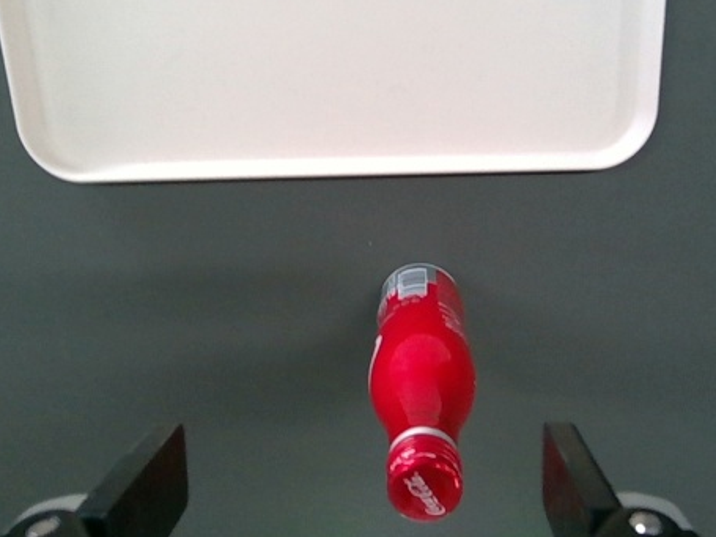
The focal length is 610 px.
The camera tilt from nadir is 19 deg.
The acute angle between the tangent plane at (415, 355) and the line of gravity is 13 deg.
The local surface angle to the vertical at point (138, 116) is 89 deg.
